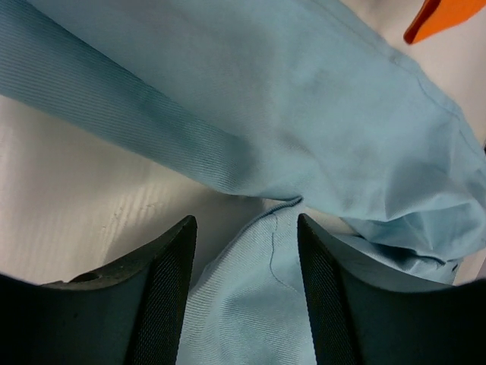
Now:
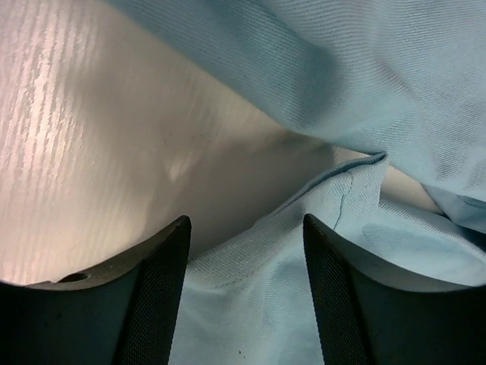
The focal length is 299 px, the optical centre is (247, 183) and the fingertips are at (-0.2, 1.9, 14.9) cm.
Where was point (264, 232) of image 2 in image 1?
[214, 274]
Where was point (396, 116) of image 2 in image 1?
[302, 171]
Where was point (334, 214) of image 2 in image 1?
[268, 249]
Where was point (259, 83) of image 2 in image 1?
[192, 162]
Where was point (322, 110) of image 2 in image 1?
[245, 176]
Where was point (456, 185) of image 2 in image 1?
[360, 213]
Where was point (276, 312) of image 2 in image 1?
[231, 345]
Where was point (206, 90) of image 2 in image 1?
[147, 174]
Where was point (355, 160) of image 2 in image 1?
[279, 205]
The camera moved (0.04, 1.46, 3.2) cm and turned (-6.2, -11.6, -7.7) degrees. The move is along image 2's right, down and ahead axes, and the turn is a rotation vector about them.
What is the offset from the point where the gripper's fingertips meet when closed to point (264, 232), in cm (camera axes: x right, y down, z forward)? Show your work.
In image 1: (214, 274)
Lens distortion: small
Corrected for the turn = (214, 274) rotated by (6.2, 11.6, 7.7) degrees = (265, 238)
Parallax in y = 238 − 232 = 6 px, too small to triangulate
Depth ≈ 16.0 cm
Right of the camera = (x − centre x) × depth ÷ focal length = (264 − 247) × 16.0 ÷ 299 = 0.9 cm
Down from the camera = (y − centre y) × depth ÷ focal length = (232 − 183) × 16.0 ÷ 299 = 2.6 cm
Offset = (right, down, depth) − fingertips = (0.9, 2.6, 16.0) − (-0.2, 1.9, 14.9) = (1.1, 0.7, 1.1) cm
Between the fingers? maybe
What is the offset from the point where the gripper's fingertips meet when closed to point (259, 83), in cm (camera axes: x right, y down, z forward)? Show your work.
In image 1: (192, 162)
Lens distortion: small
Corrected for the turn = (192, 162) rotated by (6.2, 11.6, 7.7) degrees = (258, 127)
Parallax in y = 127 − 83 = 44 px
Pixels from centre = 127 − 183 = -56 px
Depth = (focal length × move down − pixels from centre × move ahead) ÷ parallax = (299 × 1.46 − (-56) × 3.2) ÷ 44 = (436.54 − (-179.2)) ÷ 44 = 615.74 ÷ 44 = 14.0 cm
Right of the camera = (x − centre x) × depth ÷ focal length = (259 − 247) × 14.0 ÷ 299 = 0.6 cm
Down from the camera = (y − centre y) × depth ÷ focal length = (83 − 183) × 14.0 ÷ 299 = -4.7 cm
Offset = (right, down, depth) − fingertips = (0.6, -4.7, 14.0) − (-0.2, 1.9, 14.9) = (0.8, -6.6, -0.9) cm
Between the fingers? no
